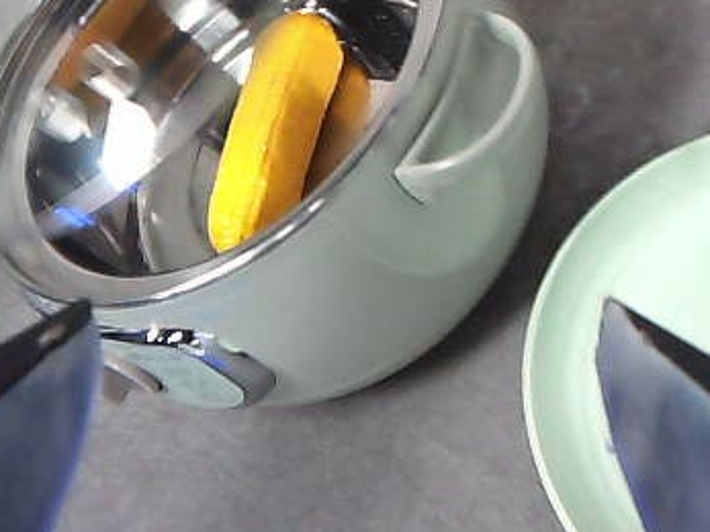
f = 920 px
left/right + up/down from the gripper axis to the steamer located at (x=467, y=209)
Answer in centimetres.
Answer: right: 4.6 centimetres / down: 8.0 centimetres
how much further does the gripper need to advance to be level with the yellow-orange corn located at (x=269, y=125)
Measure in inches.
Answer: 10.8 inches
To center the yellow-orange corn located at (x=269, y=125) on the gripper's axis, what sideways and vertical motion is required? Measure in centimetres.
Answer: left: 3.6 centimetres / down: 6.9 centimetres
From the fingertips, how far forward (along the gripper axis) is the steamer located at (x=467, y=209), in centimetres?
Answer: 20.8 centimetres
